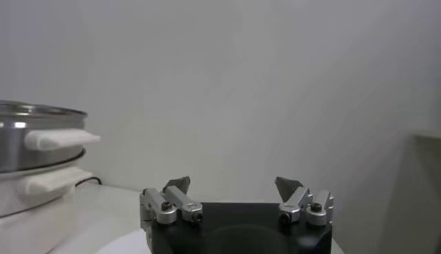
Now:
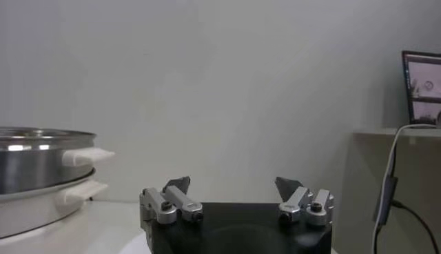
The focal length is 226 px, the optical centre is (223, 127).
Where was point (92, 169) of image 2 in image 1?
[81, 152]
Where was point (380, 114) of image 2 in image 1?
out of view
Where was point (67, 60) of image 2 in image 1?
[83, 35]
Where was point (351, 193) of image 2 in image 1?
[402, 209]
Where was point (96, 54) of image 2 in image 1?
[111, 28]
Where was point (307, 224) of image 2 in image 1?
on the gripper
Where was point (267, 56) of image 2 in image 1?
[305, 32]
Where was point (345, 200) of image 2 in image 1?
[393, 217]
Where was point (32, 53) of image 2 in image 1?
[51, 27]
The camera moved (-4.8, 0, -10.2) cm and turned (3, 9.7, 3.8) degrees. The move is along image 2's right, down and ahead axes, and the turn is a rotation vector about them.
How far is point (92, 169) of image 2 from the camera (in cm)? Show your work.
Same point in image 1: (81, 152)
Lens distortion: small
Without the rotation = (81, 152) rotated by (-3, -9.7, -3.8) degrees = (22, 181)
Shift in x = 22 - 92 = -70 px
Pixels from centre = 22 - 223 = -201 px
Depth = (focal length * move right - pixels from centre * move ahead) / shift = (226 * (-4.8) - (-201) * (-10.2)) / (-70) = (-1084.8 - 2050.2) / (-70) = -3135 / (-70) = 44.8 cm
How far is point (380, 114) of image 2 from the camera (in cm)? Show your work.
Same point in image 1: out of view, so can't triangulate
Depth ≈ 77.2 cm
